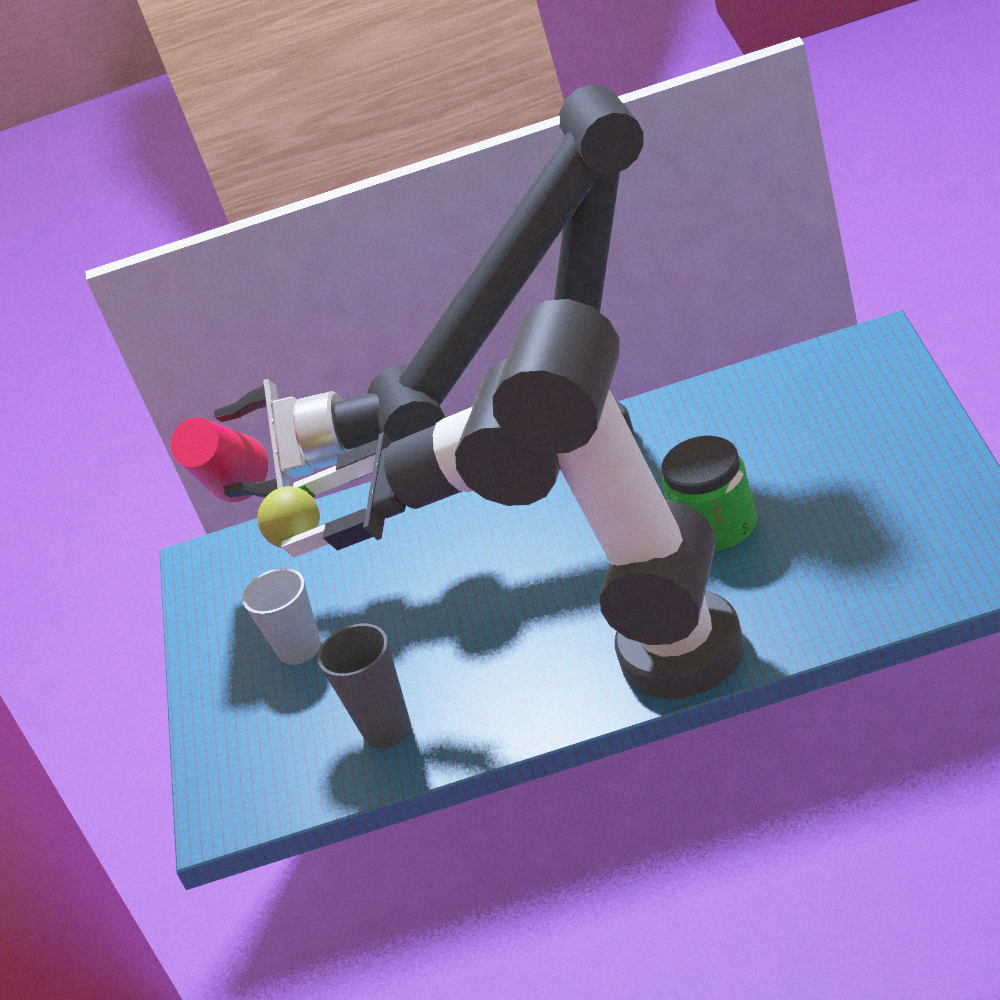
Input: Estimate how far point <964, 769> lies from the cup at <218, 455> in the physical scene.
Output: 1.24m
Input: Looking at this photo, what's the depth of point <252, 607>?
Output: 2.10m
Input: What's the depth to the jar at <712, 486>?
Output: 2.02m
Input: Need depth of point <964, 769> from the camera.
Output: 2.79m
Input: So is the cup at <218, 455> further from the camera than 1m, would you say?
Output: Yes
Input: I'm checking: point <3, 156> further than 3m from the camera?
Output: Yes
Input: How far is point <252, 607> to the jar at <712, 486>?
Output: 0.49m
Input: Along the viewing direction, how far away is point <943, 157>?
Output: 3.96m
